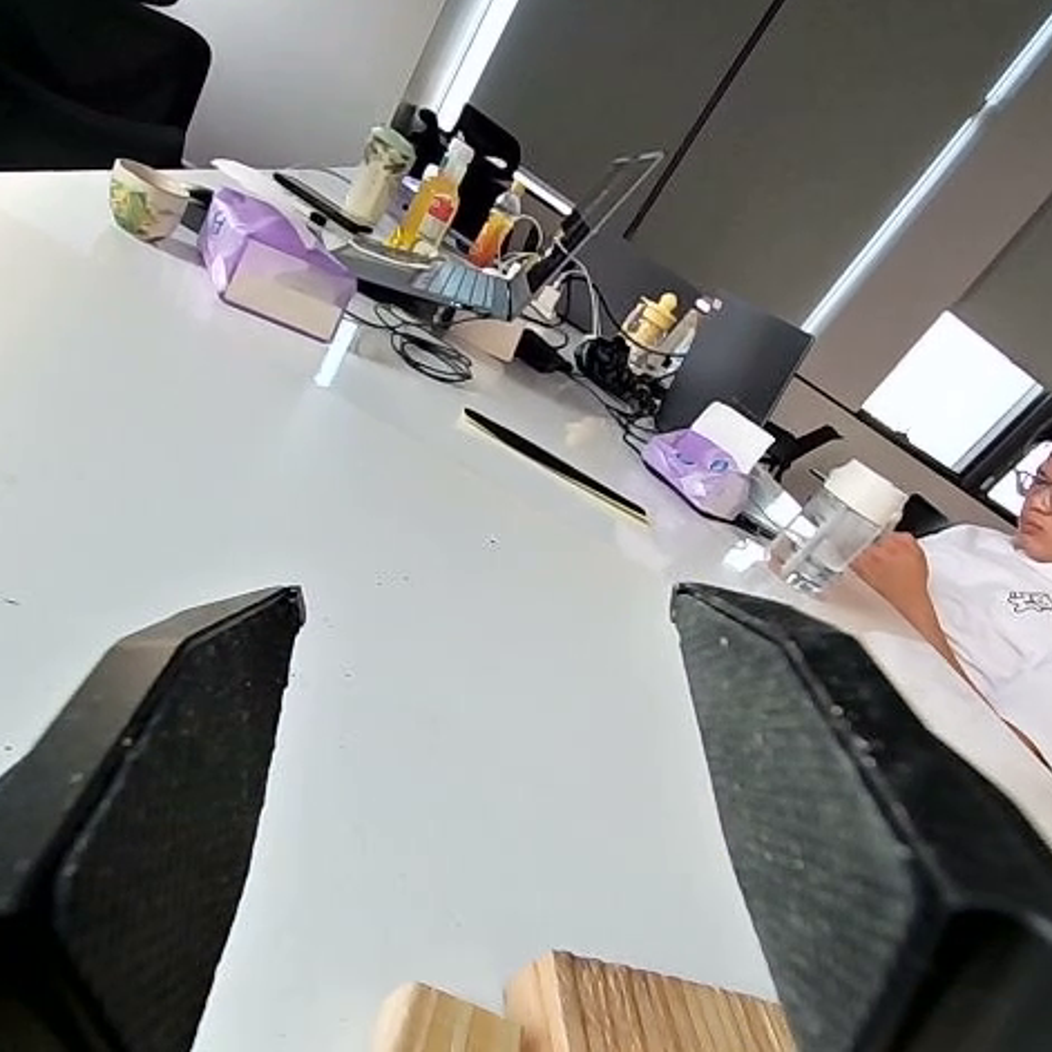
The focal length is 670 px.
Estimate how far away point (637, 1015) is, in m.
0.186
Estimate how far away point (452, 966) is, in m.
0.197
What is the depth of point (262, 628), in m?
0.088
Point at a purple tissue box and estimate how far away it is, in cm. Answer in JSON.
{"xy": [271, 269], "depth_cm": 52.3}
